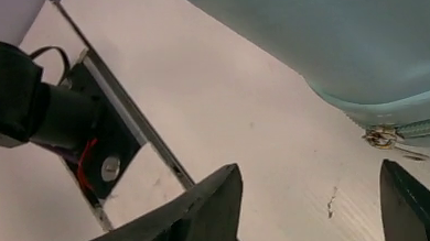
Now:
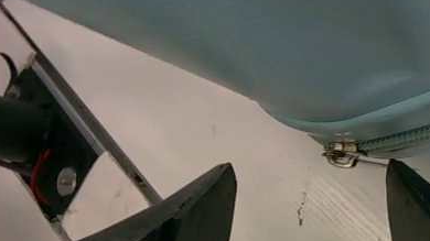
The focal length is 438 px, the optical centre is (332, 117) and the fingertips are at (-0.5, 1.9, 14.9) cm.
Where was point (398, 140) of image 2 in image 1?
out of view
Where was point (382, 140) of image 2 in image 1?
[418, 124]
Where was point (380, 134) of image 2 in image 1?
[417, 119]
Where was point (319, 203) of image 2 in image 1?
[348, 197]
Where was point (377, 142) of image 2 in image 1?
[414, 126]
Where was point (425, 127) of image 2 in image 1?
out of view
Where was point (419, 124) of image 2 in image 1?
out of view
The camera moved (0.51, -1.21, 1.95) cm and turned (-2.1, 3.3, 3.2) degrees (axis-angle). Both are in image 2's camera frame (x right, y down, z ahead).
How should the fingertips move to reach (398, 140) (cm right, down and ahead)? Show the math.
Same point in image 1: out of view, so can't triangulate
Estimated depth: about 13.6 cm
Right of the camera = (x - centre x) * depth / focal length = (398 - 332) * 13.6 / 438 = 2.0 cm
Down from the camera = (y - centre y) * depth / focal length = (140 - 117) * 13.6 / 438 = 0.7 cm
Offset = (right, down, depth) - fingertips = (2.0, 0.7, 13.6) - (-0.5, 1.9, 14.9) = (2.5, -1.2, -1.3) cm
Between the fingers? maybe
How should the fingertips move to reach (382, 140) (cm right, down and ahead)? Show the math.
Same point in image 1: (418, 124)
Lens distortion: small
Corrected for the turn = (418, 124) rotated by (2.1, -3.3, -3.2) degrees = (392, 104)
Disparity in y = 104 - 140 = -36 px
Pixels from centre = 104 - 117 = -13 px
Depth = (focal length * move down - pixels from centre * move ahead) / disparity = (438 * (-1.21) - (-13) * 1.95) / (-36) = (-529.98 - (-25.35)) / (-36) = -504.63 / (-36) = 14.0 cm
Right of the camera = (x - centre x) * depth / focal length = (382 - 332) * 14.0 / 438 = 1.6 cm
Down from the camera = (y - centre y) * depth / focal length = (140 - 117) * 14.0 / 438 = 0.7 cm
Offset = (right, down, depth) - fingertips = (1.6, 0.7, 14.0) - (-0.5, 1.9, 14.9) = (2.1, -1.2, -0.9) cm
Between the fingers? maybe
